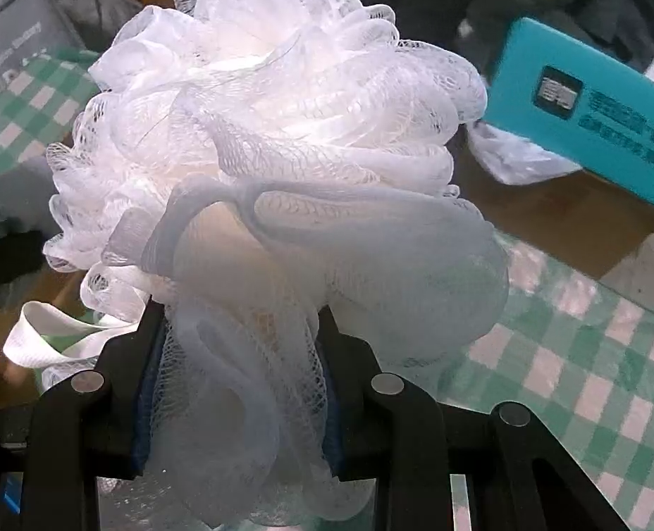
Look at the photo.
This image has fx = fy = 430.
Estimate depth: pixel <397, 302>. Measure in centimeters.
12.3
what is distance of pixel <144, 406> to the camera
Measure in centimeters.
7.4
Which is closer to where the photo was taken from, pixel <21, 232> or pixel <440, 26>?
pixel <21, 232>
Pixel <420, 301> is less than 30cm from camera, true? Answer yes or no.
Yes.
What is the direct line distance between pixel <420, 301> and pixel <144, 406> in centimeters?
8.0
